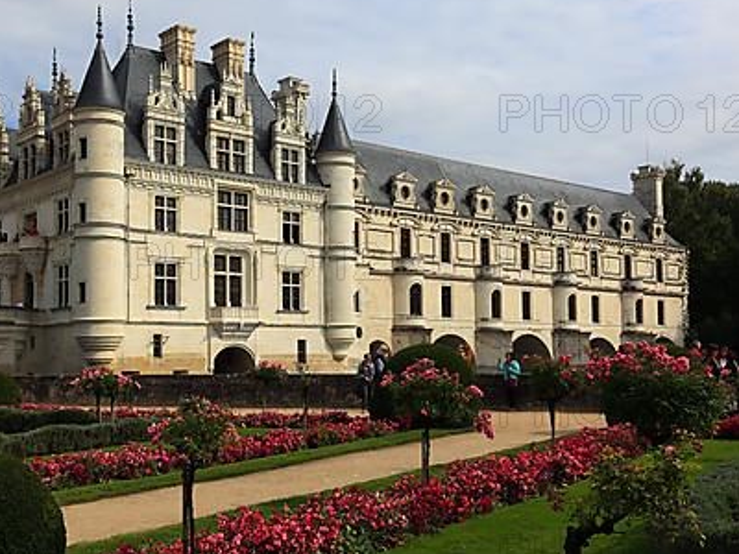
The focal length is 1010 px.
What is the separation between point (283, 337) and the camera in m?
40.7

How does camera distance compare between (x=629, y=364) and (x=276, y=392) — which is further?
(x=276, y=392)

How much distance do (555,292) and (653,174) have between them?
14.5 m

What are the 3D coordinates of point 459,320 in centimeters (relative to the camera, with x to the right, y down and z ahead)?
(446, 218, 5074)

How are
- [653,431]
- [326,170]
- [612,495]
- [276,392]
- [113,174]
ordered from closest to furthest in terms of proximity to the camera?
[612,495]
[653,431]
[276,392]
[113,174]
[326,170]

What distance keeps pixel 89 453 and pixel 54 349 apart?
21.6 meters

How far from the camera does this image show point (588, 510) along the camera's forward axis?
23.4ft

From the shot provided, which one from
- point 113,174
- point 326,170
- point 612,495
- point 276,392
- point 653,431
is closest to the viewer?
point 612,495

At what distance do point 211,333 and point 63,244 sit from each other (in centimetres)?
647

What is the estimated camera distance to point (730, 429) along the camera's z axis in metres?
21.1

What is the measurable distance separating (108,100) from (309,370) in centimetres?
1325

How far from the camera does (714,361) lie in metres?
20.6

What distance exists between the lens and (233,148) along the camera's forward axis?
132 feet

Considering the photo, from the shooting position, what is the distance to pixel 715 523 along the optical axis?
30.4 ft

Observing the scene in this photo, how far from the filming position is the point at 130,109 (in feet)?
126

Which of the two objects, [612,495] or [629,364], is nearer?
[612,495]

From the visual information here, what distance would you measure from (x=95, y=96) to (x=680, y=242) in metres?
42.9

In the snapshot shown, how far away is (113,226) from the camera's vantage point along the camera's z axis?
118ft

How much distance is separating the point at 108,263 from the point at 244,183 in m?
6.96

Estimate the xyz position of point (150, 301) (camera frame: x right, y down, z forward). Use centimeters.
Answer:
(-812, 92, 3702)

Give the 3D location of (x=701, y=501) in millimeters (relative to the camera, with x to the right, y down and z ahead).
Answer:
(3297, 2238, 10186)

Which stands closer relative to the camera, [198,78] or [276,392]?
[276,392]

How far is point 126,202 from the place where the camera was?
120 ft
